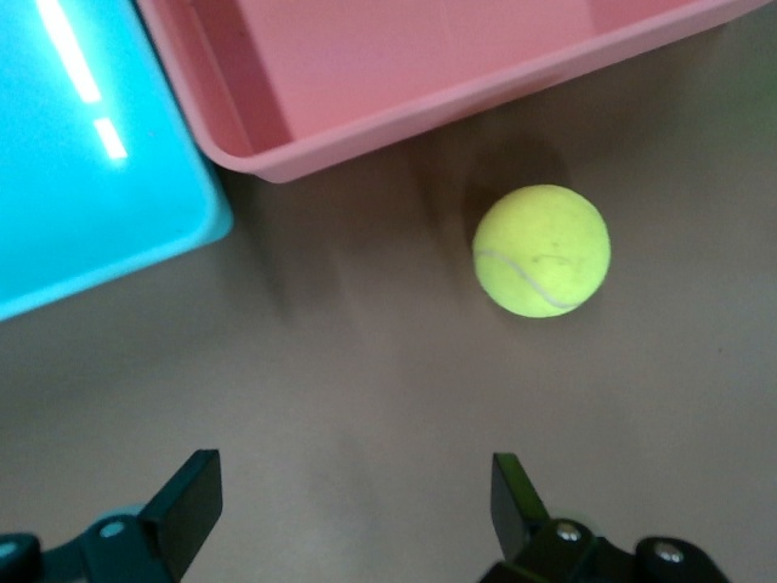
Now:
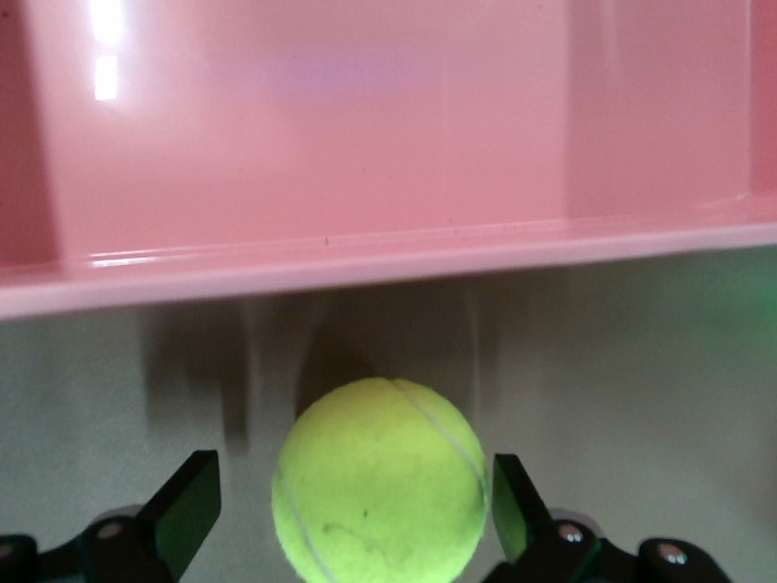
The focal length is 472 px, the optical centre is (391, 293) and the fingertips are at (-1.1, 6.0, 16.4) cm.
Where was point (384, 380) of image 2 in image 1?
[530, 186]
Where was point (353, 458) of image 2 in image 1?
[538, 219]
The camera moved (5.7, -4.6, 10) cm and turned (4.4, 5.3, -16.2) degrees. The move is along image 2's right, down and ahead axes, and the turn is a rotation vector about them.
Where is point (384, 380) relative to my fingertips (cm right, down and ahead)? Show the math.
Same point in image 1: (530, 186)
Lens distortion: small
Corrected for the turn = (530, 186) rotated by (-4.4, -5.3, 16.2) degrees = (501, 260)
Shift in y = 260 − 380 = -120 px
Pixels from centre = 260 − 293 = -33 px
Depth = (focal length × move down − pixels from centre × move ahead) ÷ shift = (472 × (-4.6) − (-33) × 10) ÷ (-120) = (-2171.2 − (-330)) ÷ (-120) = -1841.2 ÷ (-120) = 15.3 cm
Right of the camera = (x − centre x) × depth ÷ focal length = (384 − 391) × 15.3 ÷ 472 = -0.2 cm
Down from the camera = (y − centre y) × depth ÷ focal length = (380 − 293) × 15.3 ÷ 472 = 2.8 cm
From the fingertips = (right, down, depth) − fingertips = (-0.2, 2.8, 15.3) − (-1.1, 6.0, 16.4) = (0.9, -3.2, -1.1) cm
Between the fingers? no
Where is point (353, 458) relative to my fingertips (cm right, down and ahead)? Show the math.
Same point in image 1: (538, 219)
Lens distortion: small
Corrected for the turn = (538, 219) rotated by (-4.4, -5.3, 16.2) degrees = (500, 293)
Shift in y = 293 − 458 = -165 px
Pixels from centre = 293 − 293 = 0 px
Depth = (focal length × move down − pixels from centre × move ahead) ÷ shift = (472 × (-4.6) − 0 × 10) ÷ (-165) = (-2171.2 − 0) ÷ (-165) = -2171.2 ÷ (-165) = 13.2 cm
Right of the camera = (x − centre x) × depth ÷ focal length = (353 − 391) × 13.2 ÷ 472 = -1.1 cm
Down from the camera = (y − centre y) × depth ÷ focal length = (458 − 293) × 13.2 ÷ 472 = 4.6 cm
From the fingertips = (right, down, depth) − fingertips = (-1.1, 4.6, 13.2) − (-1.1, 6.0, 16.4) = (0.0, -1.4, -3.2) cm
Between the fingers? maybe
